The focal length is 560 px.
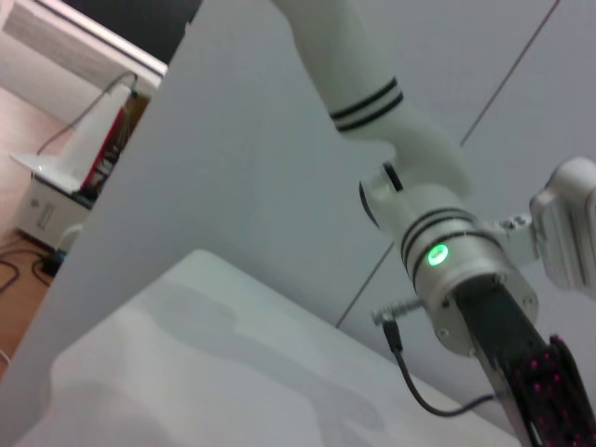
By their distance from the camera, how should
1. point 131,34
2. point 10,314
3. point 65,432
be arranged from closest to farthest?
point 65,432 < point 10,314 < point 131,34

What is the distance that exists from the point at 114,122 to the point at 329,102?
182.8cm

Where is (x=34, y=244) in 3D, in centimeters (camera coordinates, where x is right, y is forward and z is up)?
(-107.6, 227.6, -7.7)

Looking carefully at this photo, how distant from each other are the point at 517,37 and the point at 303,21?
0.419 metres

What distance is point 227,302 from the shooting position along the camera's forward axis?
661mm

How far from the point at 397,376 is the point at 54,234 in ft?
5.985

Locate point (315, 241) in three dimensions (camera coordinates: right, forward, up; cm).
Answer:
(1.5, 77.9, -2.3)

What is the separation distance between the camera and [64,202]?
2175 mm

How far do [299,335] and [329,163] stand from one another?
0.751ft

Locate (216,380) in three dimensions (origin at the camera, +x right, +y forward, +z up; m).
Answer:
(-0.076, 0.493, -0.135)

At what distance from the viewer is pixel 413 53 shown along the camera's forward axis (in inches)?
27.73

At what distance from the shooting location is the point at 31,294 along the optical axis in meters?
1.975

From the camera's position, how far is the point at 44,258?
217.0 centimetres

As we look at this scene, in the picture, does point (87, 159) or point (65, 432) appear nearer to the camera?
point (65, 432)

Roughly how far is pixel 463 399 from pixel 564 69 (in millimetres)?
466

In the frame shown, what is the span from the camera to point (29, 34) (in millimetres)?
3943

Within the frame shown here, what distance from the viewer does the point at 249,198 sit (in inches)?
30.43

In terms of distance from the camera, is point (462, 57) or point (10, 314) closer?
point (462, 57)

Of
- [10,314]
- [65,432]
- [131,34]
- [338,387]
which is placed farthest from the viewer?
[131,34]

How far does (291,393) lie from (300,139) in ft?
1.112

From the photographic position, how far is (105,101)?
206.5 centimetres

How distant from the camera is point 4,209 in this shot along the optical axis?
2337 millimetres

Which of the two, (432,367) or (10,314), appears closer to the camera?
(432,367)
